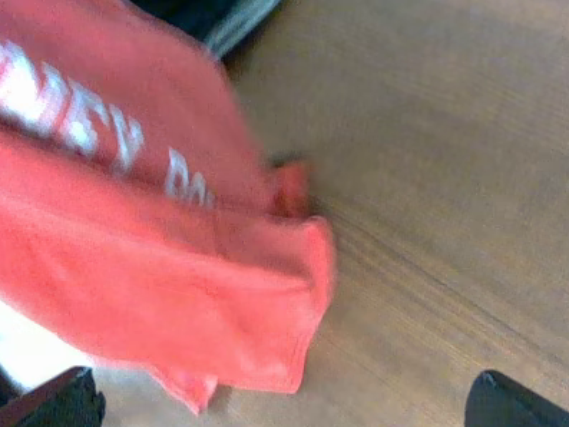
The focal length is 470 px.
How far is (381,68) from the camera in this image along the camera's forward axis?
470 mm

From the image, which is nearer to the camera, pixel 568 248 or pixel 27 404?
pixel 27 404

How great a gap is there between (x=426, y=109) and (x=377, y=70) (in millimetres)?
69

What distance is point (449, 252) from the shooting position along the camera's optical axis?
0.388 metres

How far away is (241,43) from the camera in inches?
21.45

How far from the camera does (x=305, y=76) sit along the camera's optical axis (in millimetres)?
498

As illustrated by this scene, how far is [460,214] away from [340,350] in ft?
0.506

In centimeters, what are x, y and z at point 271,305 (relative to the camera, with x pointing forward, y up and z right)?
(38.6, -7.7, -1.1)

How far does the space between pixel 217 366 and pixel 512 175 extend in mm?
296

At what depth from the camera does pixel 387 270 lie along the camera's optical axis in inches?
15.76

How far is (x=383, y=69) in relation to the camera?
1.541 feet

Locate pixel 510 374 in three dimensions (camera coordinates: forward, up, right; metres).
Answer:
(0.343, -0.120, 0.169)

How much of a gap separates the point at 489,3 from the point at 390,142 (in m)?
0.170

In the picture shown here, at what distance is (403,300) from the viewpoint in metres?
0.388

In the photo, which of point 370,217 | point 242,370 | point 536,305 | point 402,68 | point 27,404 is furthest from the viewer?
point 402,68

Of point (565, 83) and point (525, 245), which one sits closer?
point (525, 245)

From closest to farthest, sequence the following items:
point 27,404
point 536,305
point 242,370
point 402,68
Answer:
1. point 27,404
2. point 536,305
3. point 242,370
4. point 402,68

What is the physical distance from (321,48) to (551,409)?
1.573 ft

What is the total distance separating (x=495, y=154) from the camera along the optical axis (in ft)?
1.323

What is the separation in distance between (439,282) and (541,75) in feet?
0.683

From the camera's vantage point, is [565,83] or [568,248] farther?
[565,83]

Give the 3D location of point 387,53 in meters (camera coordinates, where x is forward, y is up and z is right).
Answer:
(0.474, 0.162, 0.104)

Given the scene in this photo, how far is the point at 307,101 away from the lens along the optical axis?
487 mm
